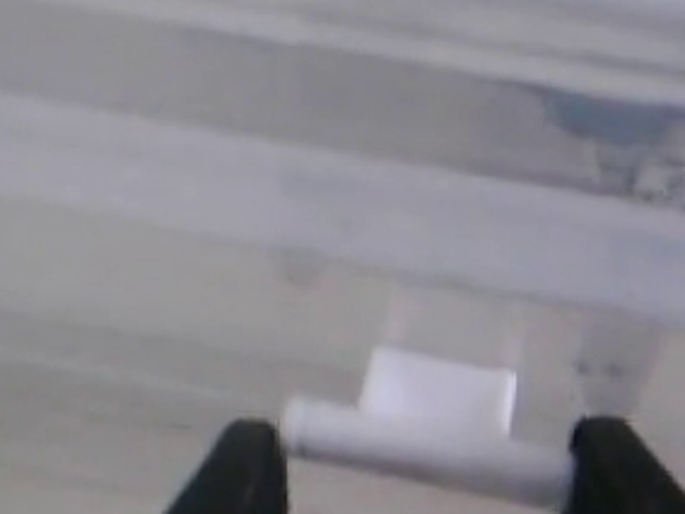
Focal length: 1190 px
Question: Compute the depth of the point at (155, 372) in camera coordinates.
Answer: 163mm

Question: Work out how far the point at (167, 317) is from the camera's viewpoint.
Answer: 159mm

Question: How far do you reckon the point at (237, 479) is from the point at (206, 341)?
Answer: 66mm

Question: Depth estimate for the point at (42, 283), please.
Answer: 161mm

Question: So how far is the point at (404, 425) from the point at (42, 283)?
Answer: 66mm

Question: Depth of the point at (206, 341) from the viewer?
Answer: 160mm

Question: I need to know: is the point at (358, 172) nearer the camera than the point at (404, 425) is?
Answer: yes

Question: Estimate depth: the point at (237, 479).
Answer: 96mm

